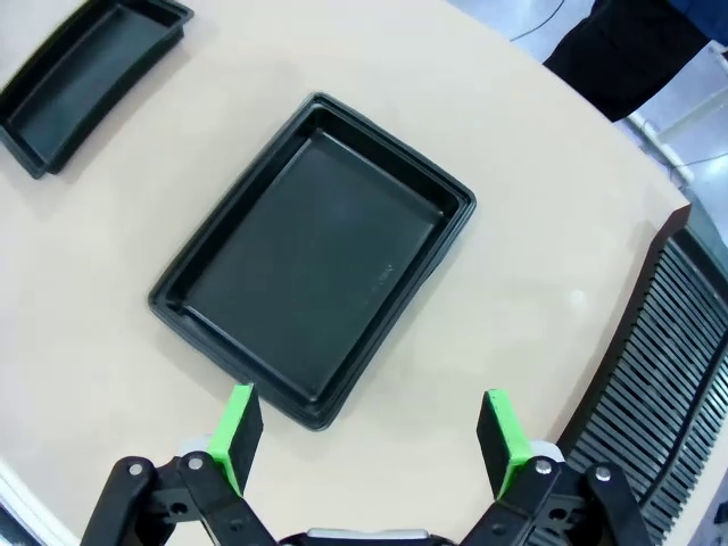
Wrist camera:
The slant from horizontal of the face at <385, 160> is 77 degrees.
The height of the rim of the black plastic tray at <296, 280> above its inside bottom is 28mm.
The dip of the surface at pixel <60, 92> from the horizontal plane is 0 degrees.
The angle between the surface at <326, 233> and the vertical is 89 degrees.
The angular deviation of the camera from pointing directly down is 12 degrees.
